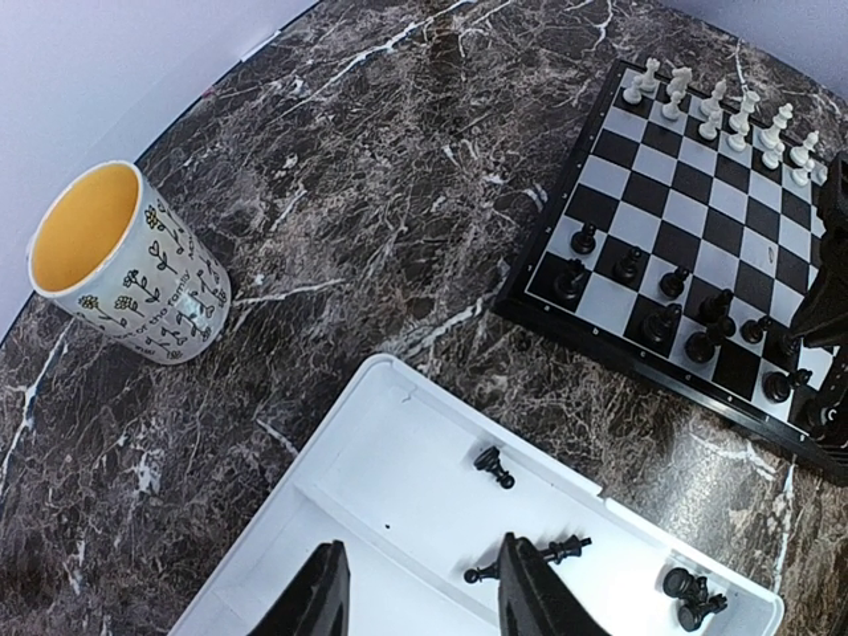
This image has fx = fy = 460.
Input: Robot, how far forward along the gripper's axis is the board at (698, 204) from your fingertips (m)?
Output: 0.221 metres ahead.
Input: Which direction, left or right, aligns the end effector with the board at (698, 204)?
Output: Hmm, right.
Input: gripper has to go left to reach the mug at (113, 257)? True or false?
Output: true
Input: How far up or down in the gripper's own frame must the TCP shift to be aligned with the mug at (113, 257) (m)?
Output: In the end effector's frame, the vertical correction needed to align with the mug at (113, 257) is 0.039 metres up.
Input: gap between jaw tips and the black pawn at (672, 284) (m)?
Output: I estimate 0.230 metres.
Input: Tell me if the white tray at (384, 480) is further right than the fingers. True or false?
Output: false
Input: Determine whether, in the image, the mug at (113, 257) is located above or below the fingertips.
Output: The mug at (113, 257) appears above the fingertips in the image.
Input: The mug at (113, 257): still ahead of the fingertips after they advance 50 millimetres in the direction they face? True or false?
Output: true
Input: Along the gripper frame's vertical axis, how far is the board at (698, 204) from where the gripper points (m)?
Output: The up/down move of the end effector in its own frame that lines it up with the board at (698, 204) is 0.051 metres up.
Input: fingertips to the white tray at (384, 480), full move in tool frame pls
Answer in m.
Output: Move 0.019 metres to the left, 0.093 metres down and 0.123 metres forward.
